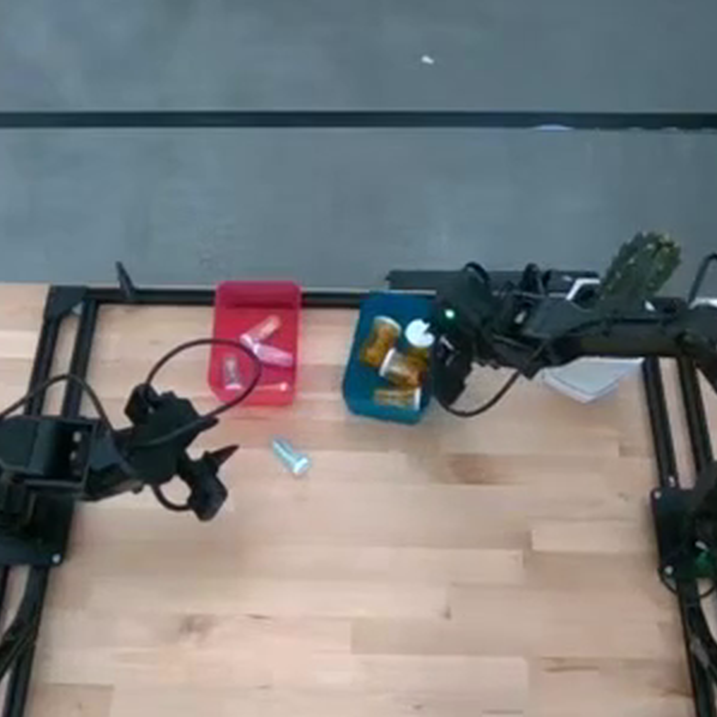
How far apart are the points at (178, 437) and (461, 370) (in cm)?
40.2
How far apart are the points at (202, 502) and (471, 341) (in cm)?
39.0
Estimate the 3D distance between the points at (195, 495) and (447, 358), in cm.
39.1
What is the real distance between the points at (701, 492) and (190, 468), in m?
0.609
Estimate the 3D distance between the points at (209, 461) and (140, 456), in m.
0.141
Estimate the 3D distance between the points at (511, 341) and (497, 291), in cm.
17.5
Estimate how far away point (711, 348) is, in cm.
71.4
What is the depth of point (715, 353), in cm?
71.4
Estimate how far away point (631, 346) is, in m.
0.783
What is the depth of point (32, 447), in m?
0.777
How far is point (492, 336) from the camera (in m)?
0.882
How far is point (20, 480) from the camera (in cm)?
77.7
